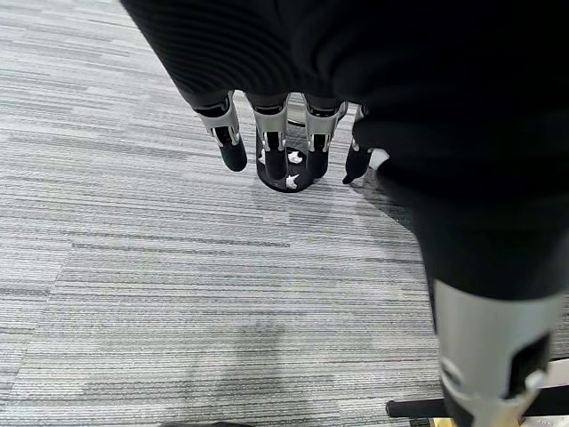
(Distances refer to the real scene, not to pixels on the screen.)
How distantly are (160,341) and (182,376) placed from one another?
7.0 cm

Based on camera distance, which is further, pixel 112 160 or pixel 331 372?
pixel 112 160

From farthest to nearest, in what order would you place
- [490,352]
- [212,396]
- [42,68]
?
[42,68], [212,396], [490,352]

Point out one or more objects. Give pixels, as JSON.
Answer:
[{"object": "grey carpet floor", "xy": [133, 267]}]

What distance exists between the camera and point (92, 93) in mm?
712

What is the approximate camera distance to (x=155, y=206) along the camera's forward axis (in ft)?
1.920

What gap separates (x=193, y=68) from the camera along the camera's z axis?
0.080 meters

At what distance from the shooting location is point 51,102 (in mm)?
673

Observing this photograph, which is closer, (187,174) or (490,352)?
(490,352)

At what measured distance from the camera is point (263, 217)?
0.615m

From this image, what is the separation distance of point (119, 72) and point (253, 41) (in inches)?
36.75

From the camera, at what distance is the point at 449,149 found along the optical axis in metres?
0.052

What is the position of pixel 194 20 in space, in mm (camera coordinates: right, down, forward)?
(-23, -49, 66)

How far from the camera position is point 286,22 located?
60mm

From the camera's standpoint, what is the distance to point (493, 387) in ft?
0.222

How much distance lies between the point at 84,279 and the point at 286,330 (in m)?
0.371

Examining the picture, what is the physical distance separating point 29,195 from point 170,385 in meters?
0.464

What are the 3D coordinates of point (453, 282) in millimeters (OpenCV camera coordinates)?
(37, 12, 63)
